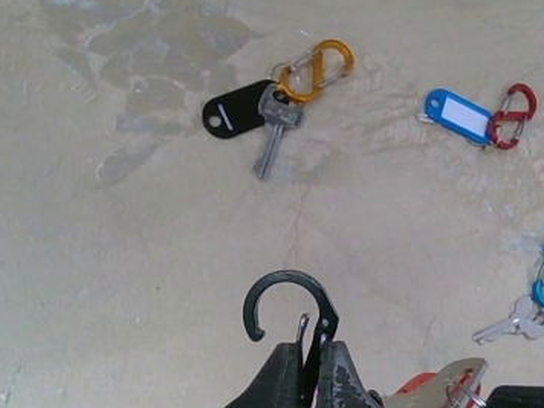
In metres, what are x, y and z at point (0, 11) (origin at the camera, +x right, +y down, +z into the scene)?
(-0.128, -0.091, 0.309)

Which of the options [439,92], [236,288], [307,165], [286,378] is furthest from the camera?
[439,92]

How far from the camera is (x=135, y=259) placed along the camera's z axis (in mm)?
294

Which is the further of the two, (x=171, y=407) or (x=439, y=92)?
(x=439, y=92)

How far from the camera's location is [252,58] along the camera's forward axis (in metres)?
0.333

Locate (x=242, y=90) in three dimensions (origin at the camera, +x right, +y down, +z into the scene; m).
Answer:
(-0.015, -0.059, 0.323)

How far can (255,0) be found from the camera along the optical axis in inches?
13.46

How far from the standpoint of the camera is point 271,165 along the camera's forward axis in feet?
1.045

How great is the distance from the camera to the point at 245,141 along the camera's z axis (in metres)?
0.321

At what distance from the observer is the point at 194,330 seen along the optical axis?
29.2 cm

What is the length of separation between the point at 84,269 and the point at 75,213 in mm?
27

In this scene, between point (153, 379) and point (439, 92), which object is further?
point (439, 92)

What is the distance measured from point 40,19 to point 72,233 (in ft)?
0.352

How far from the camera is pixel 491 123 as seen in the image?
1.153 ft

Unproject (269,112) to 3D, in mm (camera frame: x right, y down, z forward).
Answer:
(0, -48, 322)

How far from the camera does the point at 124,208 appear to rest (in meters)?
0.299

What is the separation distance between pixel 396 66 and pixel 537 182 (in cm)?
11.4

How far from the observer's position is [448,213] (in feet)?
1.109

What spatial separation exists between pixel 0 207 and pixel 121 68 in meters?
0.089

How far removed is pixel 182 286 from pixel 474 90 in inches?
8.36

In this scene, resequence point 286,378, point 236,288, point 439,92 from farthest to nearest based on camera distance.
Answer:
point 439,92 > point 236,288 > point 286,378

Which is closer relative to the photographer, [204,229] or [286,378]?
[286,378]

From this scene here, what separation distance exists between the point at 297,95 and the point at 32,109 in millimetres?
129
